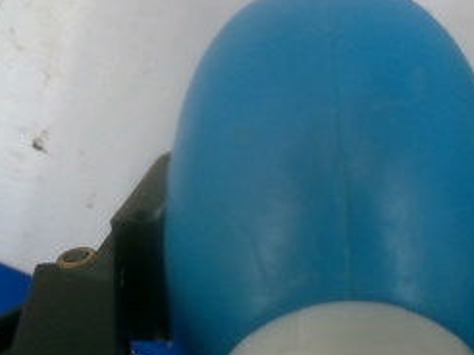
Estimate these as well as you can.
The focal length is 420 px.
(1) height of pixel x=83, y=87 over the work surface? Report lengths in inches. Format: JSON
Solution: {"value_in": 0}
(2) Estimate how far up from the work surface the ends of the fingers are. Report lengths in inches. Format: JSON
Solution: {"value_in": 4}
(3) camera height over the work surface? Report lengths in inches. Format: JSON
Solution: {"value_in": 8}
